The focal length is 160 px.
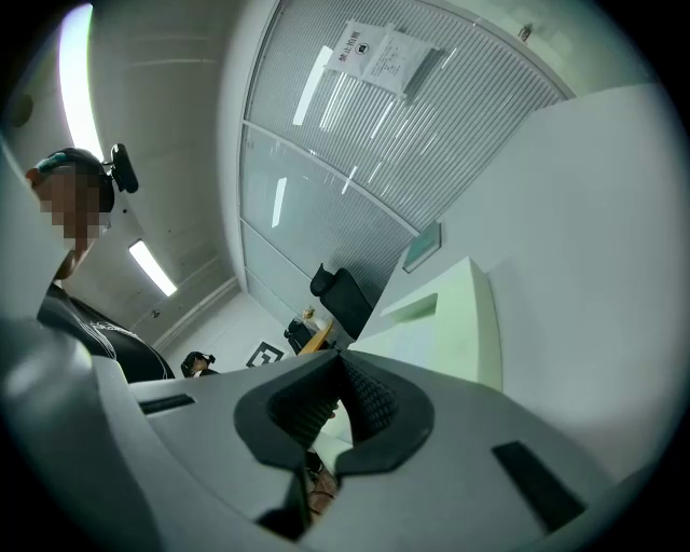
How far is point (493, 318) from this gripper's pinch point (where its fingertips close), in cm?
20.2

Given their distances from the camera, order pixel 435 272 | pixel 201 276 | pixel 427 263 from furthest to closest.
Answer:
pixel 201 276, pixel 427 263, pixel 435 272

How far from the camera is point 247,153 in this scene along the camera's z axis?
117.7cm

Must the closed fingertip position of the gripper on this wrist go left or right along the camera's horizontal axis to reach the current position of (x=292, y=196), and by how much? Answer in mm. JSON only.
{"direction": "left", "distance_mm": 411}

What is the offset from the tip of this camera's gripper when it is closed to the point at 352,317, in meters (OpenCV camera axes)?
(0.074, 0.318, 1.215)

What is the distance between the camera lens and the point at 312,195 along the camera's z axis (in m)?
1.135

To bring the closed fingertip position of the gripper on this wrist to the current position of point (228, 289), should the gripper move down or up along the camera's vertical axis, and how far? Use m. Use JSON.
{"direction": "down", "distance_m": 0.327}

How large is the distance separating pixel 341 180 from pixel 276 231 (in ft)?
3.165

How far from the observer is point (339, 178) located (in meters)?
0.950

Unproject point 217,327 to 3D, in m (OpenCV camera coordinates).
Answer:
(-2.787, 1.201, 2.969)

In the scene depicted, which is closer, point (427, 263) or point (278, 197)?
point (427, 263)

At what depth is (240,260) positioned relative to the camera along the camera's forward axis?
2.586 meters

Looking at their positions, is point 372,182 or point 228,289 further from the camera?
point 228,289

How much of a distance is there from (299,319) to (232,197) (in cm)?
209.5

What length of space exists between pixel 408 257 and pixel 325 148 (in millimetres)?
828

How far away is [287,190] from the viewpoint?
1220 millimetres

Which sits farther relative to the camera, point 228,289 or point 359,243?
point 228,289

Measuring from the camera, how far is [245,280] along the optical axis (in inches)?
120.96

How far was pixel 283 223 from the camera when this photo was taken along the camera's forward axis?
1491 mm

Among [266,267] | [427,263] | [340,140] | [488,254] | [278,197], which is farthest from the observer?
[266,267]

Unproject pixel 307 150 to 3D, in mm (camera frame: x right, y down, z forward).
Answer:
(-238, -811, 919)

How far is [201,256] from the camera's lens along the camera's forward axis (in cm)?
301.5

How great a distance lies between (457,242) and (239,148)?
182.6 cm

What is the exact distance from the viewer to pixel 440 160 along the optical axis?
617 mm

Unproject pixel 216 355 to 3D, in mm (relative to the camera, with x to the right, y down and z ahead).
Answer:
(-2680, 1734, 2695)

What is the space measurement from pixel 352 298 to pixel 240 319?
3.224 meters

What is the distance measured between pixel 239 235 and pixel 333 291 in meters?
1.703
